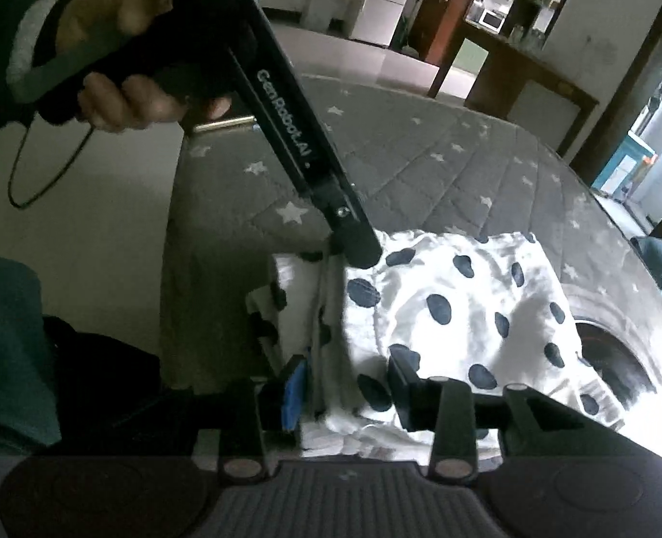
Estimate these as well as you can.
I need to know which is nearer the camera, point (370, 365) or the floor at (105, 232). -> point (370, 365)
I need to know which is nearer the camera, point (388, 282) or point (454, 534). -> point (454, 534)
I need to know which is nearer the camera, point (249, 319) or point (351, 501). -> point (351, 501)
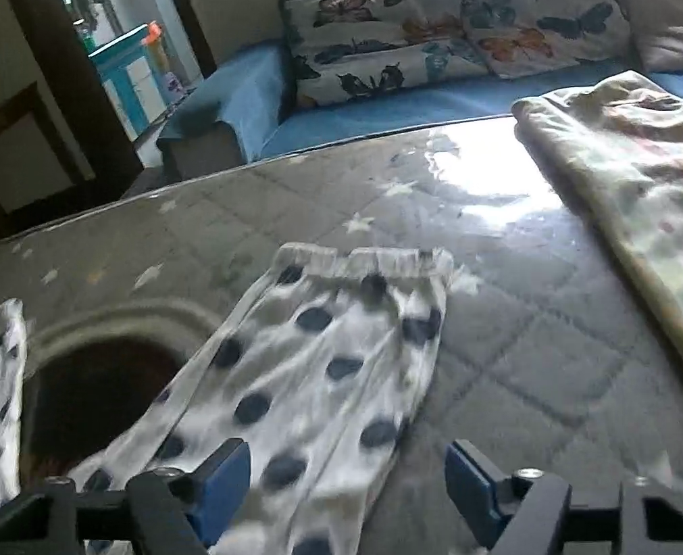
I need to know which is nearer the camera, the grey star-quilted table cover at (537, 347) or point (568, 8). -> grey star-quilted table cover at (537, 347)
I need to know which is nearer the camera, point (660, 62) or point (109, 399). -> point (109, 399)
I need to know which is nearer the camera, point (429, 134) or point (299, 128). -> point (429, 134)
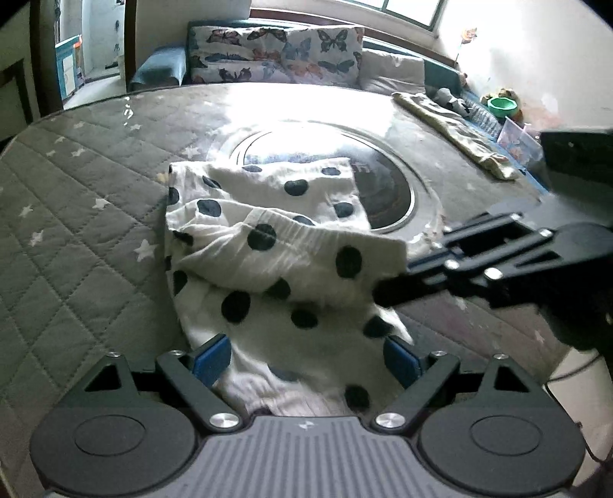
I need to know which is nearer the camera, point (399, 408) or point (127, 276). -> point (399, 408)
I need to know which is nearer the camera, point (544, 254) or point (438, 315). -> point (544, 254)
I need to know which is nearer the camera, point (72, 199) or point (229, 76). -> point (72, 199)
